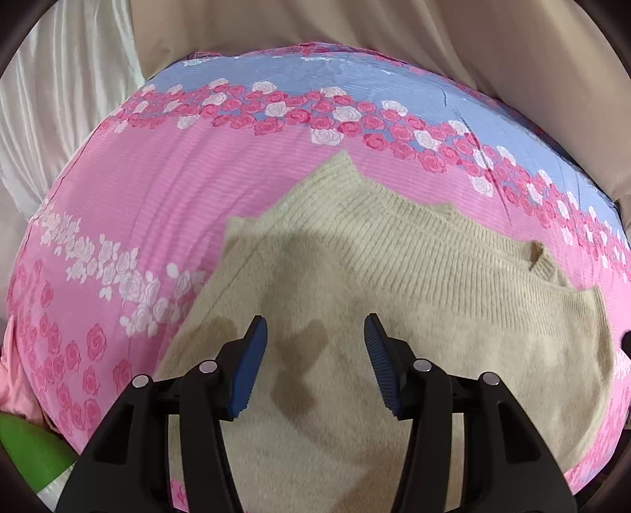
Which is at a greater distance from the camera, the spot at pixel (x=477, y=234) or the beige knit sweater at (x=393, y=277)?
the spot at pixel (x=477, y=234)

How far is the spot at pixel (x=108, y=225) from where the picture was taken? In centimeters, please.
21.1 cm

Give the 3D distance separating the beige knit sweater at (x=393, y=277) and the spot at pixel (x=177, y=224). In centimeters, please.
20.2 cm

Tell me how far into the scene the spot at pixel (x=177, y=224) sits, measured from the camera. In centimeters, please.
21.1 cm

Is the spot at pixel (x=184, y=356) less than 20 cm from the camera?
yep

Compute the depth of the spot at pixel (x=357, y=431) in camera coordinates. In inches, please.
4.8 in

